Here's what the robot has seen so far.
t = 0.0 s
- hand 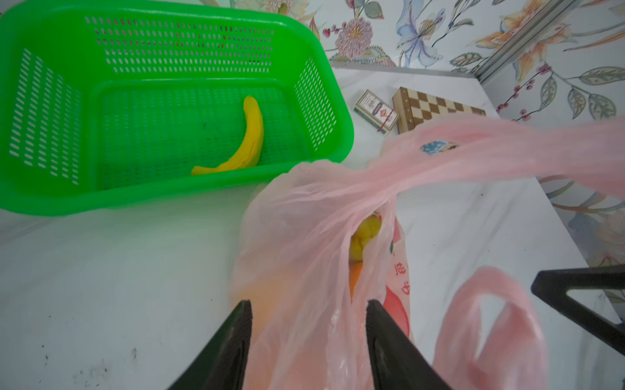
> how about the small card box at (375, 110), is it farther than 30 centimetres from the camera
Yes
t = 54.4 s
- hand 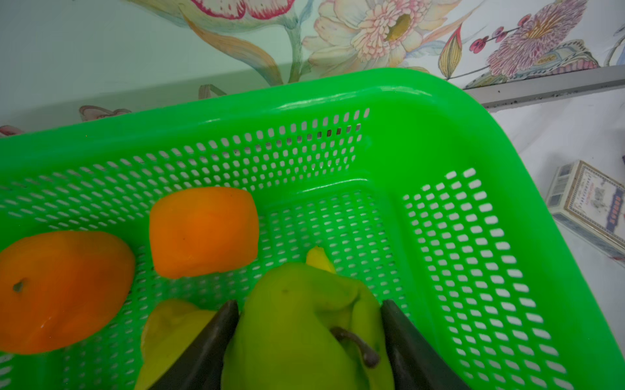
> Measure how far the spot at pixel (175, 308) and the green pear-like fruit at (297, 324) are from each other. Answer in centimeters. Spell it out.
Thirteen centimetres
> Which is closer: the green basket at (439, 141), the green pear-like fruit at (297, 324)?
The green pear-like fruit
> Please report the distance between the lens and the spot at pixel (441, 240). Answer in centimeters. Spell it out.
Seventeen centimetres
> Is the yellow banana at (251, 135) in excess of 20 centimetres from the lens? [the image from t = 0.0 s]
Yes
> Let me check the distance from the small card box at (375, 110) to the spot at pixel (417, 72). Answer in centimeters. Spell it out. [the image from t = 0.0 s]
Twenty-seven centimetres
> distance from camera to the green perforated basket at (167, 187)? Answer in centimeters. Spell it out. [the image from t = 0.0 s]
Twenty-one centimetres
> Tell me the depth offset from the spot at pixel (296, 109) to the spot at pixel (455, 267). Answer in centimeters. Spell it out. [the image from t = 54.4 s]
Three centimetres
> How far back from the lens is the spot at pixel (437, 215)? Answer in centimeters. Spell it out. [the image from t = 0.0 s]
Forty-two centimetres
